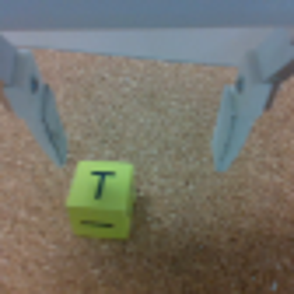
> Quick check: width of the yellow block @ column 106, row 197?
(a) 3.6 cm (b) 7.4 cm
a
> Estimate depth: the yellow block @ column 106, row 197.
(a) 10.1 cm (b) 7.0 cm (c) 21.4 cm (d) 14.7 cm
c
